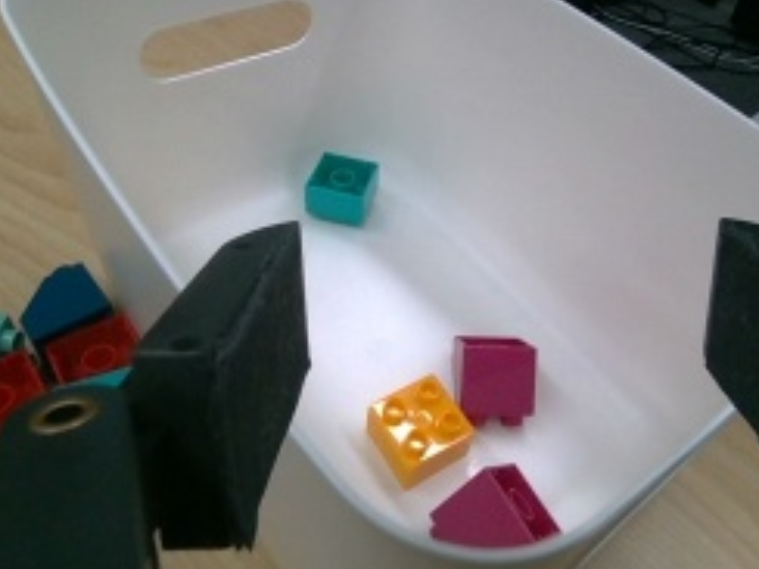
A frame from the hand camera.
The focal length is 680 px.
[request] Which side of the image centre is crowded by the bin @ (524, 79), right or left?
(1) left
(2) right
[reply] (2) right
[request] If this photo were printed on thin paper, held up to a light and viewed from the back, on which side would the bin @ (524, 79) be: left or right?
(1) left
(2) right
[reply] (1) left
